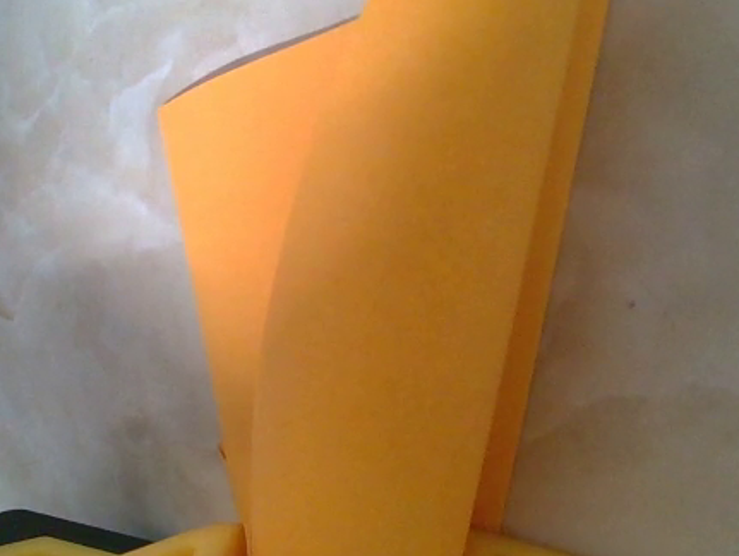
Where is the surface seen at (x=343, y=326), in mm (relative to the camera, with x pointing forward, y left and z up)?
(71, 3, -5)

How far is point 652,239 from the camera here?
0.221ft

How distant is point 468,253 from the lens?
2.67 inches

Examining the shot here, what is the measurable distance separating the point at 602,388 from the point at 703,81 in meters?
0.032

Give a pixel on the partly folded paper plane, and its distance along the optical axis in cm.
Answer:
[384, 313], 7.0 cm

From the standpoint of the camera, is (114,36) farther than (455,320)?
Yes

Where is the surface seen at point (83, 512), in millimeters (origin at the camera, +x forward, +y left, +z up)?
(165, 72, -59)

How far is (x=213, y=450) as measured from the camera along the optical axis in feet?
0.403

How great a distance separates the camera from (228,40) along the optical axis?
0.100 metres

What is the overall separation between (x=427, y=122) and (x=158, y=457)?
10.0cm

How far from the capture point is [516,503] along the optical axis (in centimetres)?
8.3

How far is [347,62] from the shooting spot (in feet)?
0.236

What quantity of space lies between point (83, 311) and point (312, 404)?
0.090 metres

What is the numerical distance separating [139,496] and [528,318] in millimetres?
106

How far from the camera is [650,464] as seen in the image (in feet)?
0.235

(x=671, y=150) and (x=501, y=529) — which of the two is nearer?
(x=671, y=150)

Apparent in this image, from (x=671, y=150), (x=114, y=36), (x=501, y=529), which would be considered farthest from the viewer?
(x=114, y=36)

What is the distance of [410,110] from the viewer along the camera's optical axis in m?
0.066
